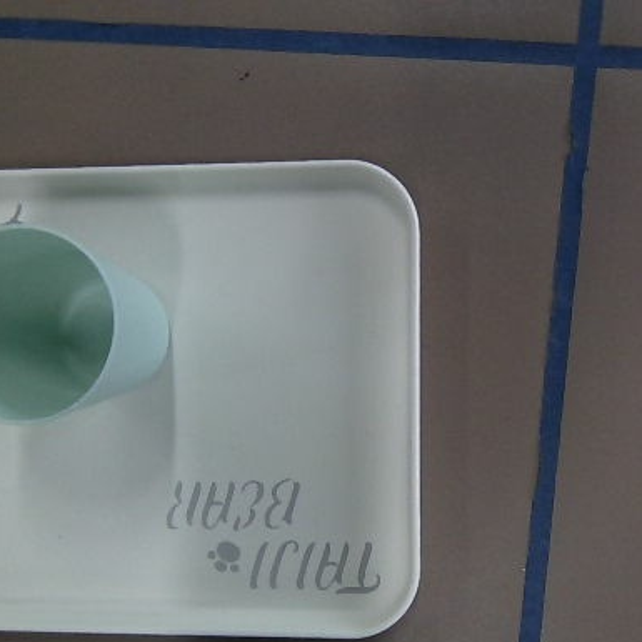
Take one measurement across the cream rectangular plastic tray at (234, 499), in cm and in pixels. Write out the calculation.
Actual size ≈ 22.6 cm
Edge pixels: (139, 167), (139, 632)
Size in pixels = 632 - 167 = 465 px
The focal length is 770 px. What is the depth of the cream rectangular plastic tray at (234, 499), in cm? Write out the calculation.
Depth = focal length · actual size / size in pixels = 770 · 22.6 / 465 = 37.4 cm
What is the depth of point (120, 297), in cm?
33.1
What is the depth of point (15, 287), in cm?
33.6
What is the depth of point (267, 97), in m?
0.367
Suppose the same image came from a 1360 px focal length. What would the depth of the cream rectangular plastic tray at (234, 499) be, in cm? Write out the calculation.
Depth = focal length · actual size / size in pixels = 1360 · 22.6 / 465 = 66.1 cm
